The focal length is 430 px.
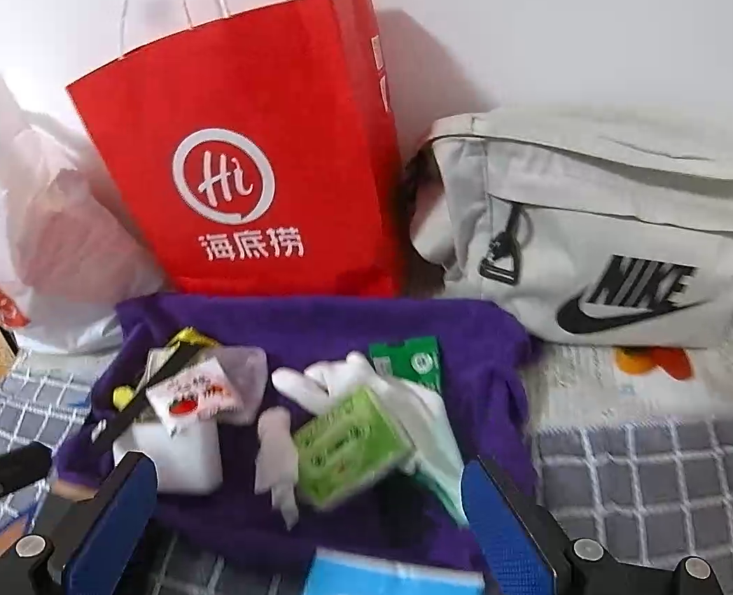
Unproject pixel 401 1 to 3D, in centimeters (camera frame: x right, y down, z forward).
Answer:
(3.8, -25.4, 30.7)

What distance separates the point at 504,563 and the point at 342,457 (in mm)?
184

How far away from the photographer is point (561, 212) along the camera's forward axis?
0.280 metres

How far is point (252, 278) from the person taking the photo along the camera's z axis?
0.377 metres

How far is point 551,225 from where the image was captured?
28.7 cm

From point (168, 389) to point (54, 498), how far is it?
12.5cm

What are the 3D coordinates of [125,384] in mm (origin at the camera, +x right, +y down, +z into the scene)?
(-216, 76, 340)

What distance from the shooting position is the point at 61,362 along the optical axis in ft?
1.329

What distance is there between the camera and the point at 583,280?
291mm

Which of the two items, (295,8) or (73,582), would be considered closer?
(73,582)

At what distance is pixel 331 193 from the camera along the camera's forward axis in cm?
30.8

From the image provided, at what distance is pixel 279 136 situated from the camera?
0.280 meters

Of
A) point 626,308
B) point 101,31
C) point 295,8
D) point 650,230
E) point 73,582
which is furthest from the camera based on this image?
point 101,31

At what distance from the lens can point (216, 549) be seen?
0.230 meters

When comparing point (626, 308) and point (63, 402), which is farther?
point (63, 402)

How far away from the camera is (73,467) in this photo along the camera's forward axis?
0.268 metres

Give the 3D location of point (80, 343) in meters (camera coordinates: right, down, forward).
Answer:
(-0.298, 0.042, 0.379)

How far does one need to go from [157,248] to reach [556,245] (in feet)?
1.136

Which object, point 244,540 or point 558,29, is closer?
point 244,540

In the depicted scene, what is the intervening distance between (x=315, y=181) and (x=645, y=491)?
326 mm

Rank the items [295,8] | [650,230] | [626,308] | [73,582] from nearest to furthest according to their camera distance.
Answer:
[73,582], [295,8], [650,230], [626,308]

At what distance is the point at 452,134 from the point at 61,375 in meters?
0.458

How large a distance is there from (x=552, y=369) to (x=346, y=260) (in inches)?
7.53
